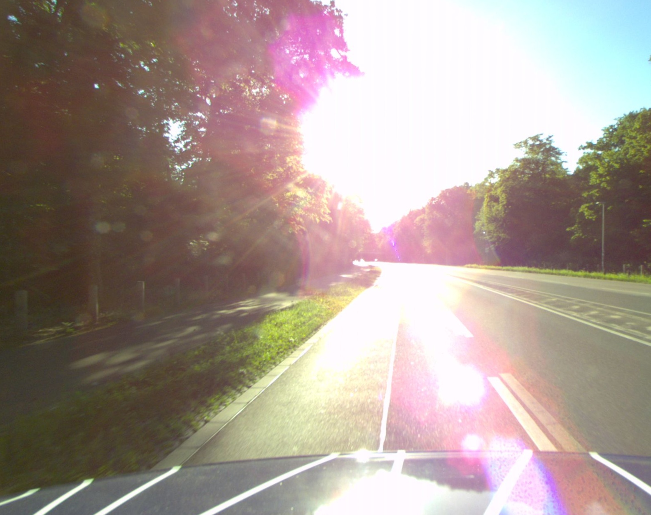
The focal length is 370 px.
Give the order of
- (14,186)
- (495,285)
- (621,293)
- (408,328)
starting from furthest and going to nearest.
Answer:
(495,285) > (621,293) > (14,186) > (408,328)

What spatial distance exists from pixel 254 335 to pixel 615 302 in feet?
35.7

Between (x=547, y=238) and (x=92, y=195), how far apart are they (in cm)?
4148

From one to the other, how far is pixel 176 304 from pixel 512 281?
16.9 meters

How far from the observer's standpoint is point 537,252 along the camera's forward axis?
40322 millimetres

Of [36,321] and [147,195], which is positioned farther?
[147,195]

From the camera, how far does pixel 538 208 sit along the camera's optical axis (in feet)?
147

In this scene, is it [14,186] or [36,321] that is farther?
[36,321]

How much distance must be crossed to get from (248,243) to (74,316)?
15.8 m

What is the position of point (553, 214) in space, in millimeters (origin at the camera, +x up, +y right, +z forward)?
(5639, 29710, 43811)

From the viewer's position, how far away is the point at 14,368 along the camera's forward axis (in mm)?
6953

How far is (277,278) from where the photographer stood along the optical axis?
1029 inches

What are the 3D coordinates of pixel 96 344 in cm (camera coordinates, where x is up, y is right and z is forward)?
(-174, -438, 855)

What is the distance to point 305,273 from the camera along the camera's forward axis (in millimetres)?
32576

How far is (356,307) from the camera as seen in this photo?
518 inches

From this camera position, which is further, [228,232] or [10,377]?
[228,232]

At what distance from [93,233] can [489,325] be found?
1182cm

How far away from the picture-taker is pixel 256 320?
1089cm

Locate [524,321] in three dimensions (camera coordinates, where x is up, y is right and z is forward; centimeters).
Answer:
(-156, 488, 833)

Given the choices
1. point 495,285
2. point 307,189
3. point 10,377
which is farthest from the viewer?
point 307,189

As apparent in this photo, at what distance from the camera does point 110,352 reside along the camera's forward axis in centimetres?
786

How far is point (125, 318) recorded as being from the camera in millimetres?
11401

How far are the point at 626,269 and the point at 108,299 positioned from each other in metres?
28.1
